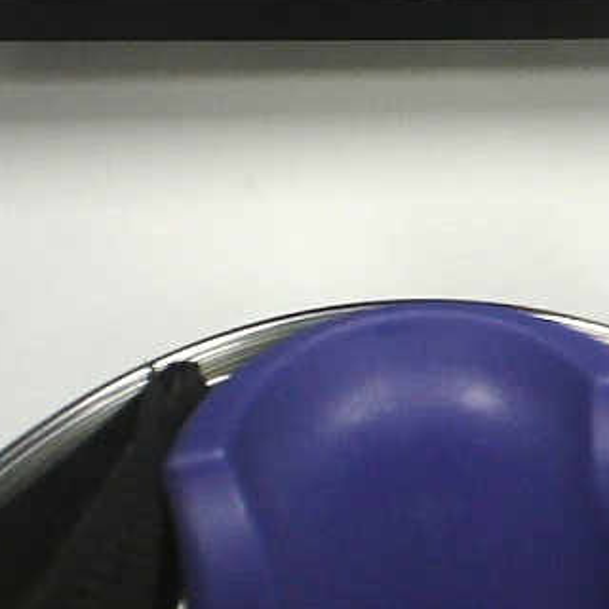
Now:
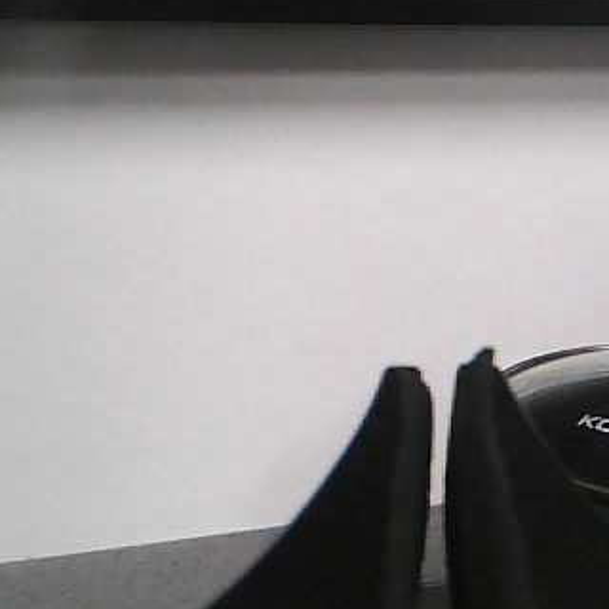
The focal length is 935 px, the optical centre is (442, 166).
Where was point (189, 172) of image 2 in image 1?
[176, 211]
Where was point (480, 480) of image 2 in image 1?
on the gripper
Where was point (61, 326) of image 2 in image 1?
[13, 405]
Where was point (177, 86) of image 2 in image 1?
[158, 96]
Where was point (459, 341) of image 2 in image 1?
hidden
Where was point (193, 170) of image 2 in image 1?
[181, 209]
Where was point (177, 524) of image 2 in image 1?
out of view
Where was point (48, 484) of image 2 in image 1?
hidden
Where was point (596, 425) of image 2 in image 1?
out of view
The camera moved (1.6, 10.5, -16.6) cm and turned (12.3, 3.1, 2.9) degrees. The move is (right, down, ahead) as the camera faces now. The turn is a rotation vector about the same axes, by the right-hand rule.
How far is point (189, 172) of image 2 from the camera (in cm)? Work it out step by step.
In image 1: (176, 211)
Lens distortion: small
With the camera's turn undone = (176, 211) rotated by (-12.3, -3.1, -2.9) degrees = (117, 436)
Disparity in y = 436 − 172 = 264 px
Pixels from centre = 436 − 166 = 270 px
Depth = (focal length × move down − pixels from centre × move ahead) ÷ disparity = (935 × 10.5 − 270 × (-16.6)) ÷ 264 = (9817.5 − (-4482)) ÷ 264 = 14299.5 ÷ 264 = 54.2 cm
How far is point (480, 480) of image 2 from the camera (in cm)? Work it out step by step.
In image 1: it moves with the camera, so can't triangulate
Estimated depth ≈ 8.2 cm
